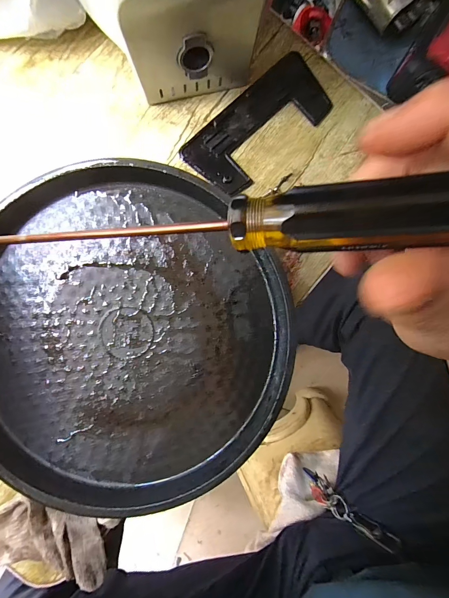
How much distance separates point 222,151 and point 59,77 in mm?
201

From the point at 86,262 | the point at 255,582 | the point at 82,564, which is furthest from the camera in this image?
the point at 255,582

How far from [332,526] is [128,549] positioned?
0.670m

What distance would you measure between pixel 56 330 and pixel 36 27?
308mm

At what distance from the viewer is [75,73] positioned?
34.0 centimetres

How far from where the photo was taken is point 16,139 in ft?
1.098

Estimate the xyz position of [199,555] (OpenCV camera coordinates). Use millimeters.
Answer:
(-66, 687, 809)

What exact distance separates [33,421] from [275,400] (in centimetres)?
22.8

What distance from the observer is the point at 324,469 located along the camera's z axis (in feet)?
1.808

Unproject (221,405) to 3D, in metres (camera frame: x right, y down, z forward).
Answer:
(-0.003, 0.098, 0.278)

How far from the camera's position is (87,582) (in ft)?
1.028

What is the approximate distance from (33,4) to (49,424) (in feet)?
1.299

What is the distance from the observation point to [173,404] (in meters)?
0.284

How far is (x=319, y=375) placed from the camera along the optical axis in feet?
2.965

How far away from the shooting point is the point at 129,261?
0.938ft

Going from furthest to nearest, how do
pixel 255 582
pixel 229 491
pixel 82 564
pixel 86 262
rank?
pixel 229 491 > pixel 255 582 > pixel 82 564 > pixel 86 262

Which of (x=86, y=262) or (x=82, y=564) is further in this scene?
(x=82, y=564)

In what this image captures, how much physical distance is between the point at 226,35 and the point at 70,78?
18.8 centimetres

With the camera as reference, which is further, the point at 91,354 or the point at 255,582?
the point at 255,582

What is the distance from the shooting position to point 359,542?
390mm

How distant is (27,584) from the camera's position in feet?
1.098

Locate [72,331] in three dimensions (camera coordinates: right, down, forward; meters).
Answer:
(-0.144, 0.030, 0.286)
